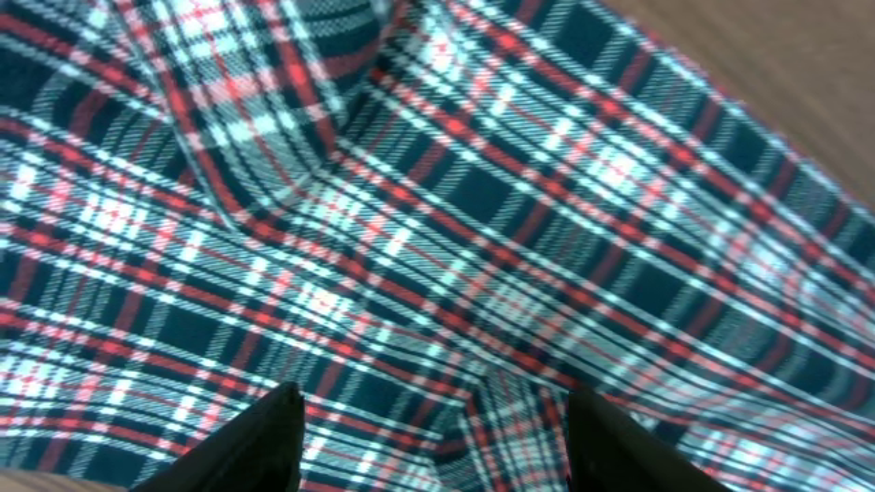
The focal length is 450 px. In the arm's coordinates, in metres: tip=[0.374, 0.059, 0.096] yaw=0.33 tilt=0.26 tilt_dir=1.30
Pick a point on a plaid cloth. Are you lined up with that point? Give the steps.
Plaid cloth: pixel (429, 207)
Going straight down, the gripper lands at: (401, 272)
Offset right in the picture ≈ 0.011 m
Offset up in the picture ≈ 0.028 m
Picture right, in the arm's axes = (cos(yaw), sin(yaw)) = (cos(0.33), sin(0.33)) = (0.946, 0.324)
Picture up, in the arm's axes = (-sin(yaw), cos(yaw)) = (-0.324, 0.946)
Move = offset right × picture right + offset up × picture up = 0.011 × (0.946, 0.324) + 0.028 × (-0.324, 0.946) = (0.001, 0.030) m
New position = tip + move = (0.374, 0.059) + (0.001, 0.030) = (0.375, 0.089) m
Length of the move = √(0.001² + 0.030²) = 0.030 m
Lined up (within 0.02 m)? 0.030 ≥ 0.02, so no
